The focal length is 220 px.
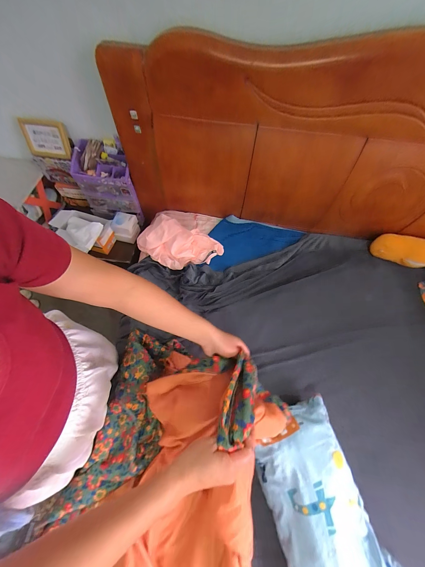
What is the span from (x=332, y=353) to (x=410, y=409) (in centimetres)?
26.3

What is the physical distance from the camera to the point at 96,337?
503 mm

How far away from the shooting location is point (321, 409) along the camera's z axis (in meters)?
0.608

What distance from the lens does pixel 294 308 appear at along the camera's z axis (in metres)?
0.774

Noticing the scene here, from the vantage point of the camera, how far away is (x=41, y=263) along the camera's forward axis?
251 millimetres

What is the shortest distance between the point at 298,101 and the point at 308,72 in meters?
0.081

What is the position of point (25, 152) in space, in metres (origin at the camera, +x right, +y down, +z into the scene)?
(-0.858, -0.598, 0.985)

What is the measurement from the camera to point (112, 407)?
619mm

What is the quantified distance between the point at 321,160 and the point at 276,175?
14.7 centimetres

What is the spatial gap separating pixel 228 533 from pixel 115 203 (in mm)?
1056

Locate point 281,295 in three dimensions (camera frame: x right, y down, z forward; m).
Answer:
(0.262, 0.043, 0.811)

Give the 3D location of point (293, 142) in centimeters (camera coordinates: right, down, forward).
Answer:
(24.8, -43.0, 65.7)

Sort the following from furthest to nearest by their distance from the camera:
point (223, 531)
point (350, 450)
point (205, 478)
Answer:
point (350, 450)
point (223, 531)
point (205, 478)

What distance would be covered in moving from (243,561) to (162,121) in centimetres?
106.5

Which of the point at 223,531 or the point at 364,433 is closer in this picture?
the point at 223,531

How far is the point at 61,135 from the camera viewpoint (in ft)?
2.716

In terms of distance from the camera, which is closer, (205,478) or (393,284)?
(205,478)

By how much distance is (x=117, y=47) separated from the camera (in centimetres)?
51.4

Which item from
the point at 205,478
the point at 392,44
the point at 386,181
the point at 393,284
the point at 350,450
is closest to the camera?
the point at 205,478

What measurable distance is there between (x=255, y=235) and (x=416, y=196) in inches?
22.01

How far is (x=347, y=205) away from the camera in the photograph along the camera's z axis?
0.812m

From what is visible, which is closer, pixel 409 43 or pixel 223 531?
pixel 223 531

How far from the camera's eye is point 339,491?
1.690ft
